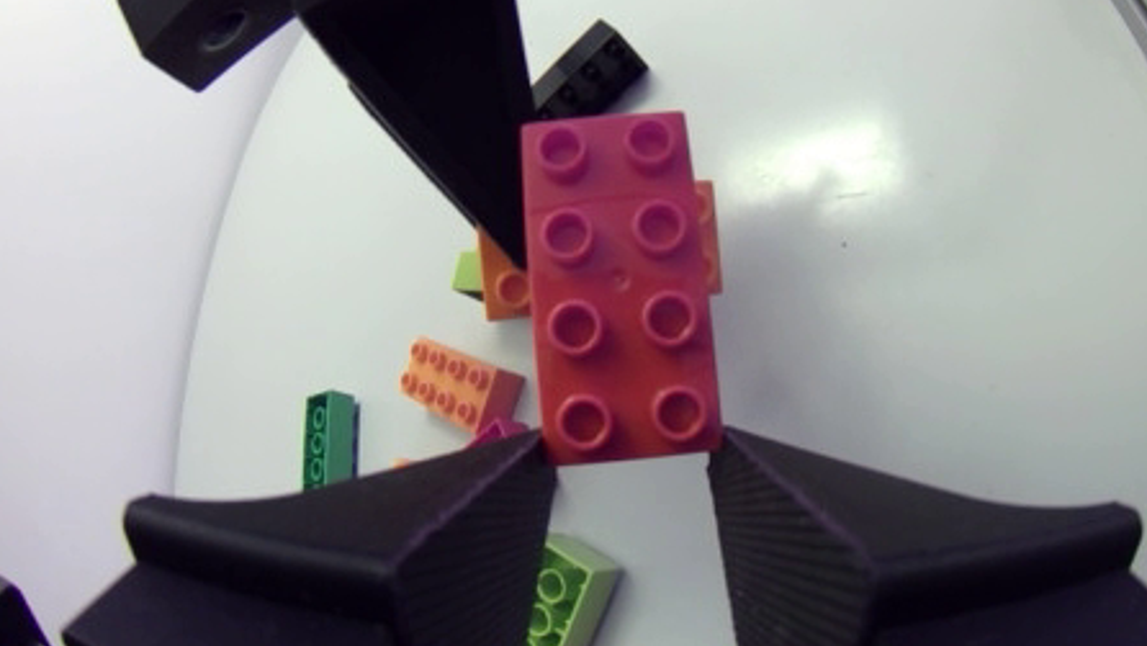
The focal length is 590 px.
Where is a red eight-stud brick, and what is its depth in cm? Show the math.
Location: (615, 289)
Opposite edges: (609, 114), (637, 458)
Span in pixels = √((637 − 609)² + (458 − 114)²) = 345 px
Actual span ≈ 6.4 cm
Distance from the camera = focal length × actual span ÷ span in pixels = 590 × 6.4 ÷ 345 = 10.9 cm
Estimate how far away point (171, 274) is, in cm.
57.8
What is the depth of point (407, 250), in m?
0.35
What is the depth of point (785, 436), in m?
0.19
